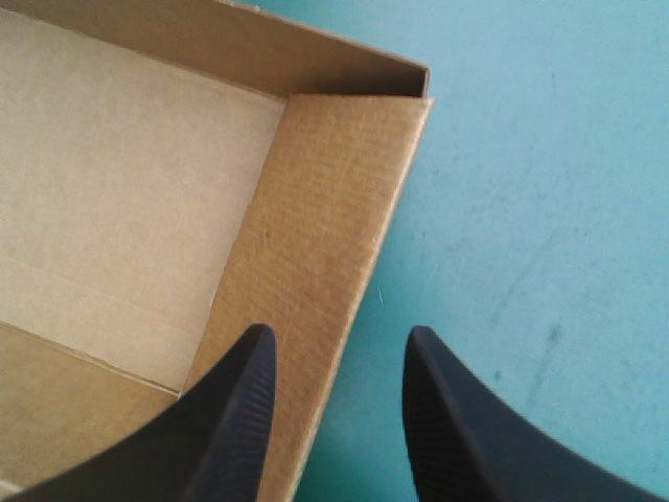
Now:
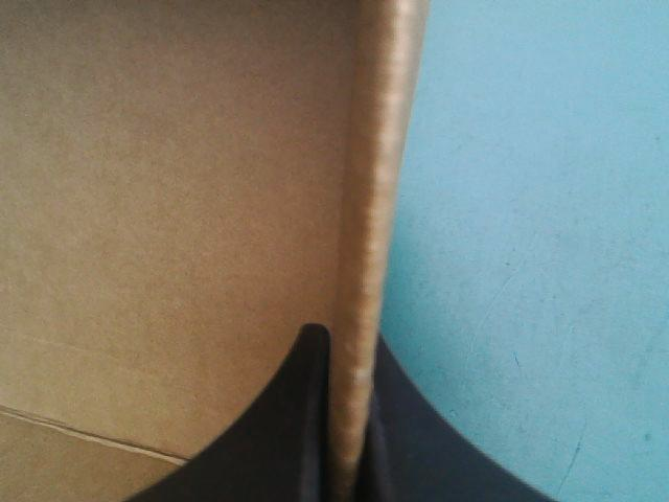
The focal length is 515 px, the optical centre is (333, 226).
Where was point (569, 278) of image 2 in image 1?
[423, 213]
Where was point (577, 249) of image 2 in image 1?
[434, 184]
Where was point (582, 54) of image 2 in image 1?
out of view
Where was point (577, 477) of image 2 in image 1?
hidden
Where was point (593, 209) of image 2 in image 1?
[454, 142]
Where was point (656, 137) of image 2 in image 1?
[528, 67]
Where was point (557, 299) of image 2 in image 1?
[409, 234]
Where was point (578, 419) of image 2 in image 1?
hidden
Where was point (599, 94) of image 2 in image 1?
[474, 16]
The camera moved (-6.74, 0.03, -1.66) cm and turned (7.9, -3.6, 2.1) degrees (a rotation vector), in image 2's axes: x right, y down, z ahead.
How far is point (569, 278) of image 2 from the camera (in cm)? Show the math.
Same point in image 1: (423, 213)
Lens distortion: small
Corrected for the turn = (423, 213) rotated by (-7.9, 3.6, -2.1) degrees = (458, 281)
Disparity in x = 458 - 569 = -111 px
Pixels from centre = 458 - 333 = 125 px
Depth = (focal length * move right - pixels from centre * move ahead) / disparity = (515 * (-6.74) - 125 * (-1.66)) / (-111) = (-3471.1 - (-207.5)) / (-111) = -3263.6 / (-111) = 29.4 cm
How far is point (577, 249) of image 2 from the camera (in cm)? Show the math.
Same point in image 1: (434, 184)
Lens distortion: small
Corrected for the turn = (434, 184) rotated by (-7.9, 3.6, -2.1) degrees = (468, 251)
Disparity in x = 468 - 577 = -109 px
Pixels from centre = 468 - 333 = 135 px
Depth = (focal length * move right - pixels from centre * move ahead) / disparity = (515 * (-6.74) - 135 * (-1.66)) / (-109) = (-3471.1 - (-224.1)) / (-109) = -3247 / (-109) = 29.8 cm
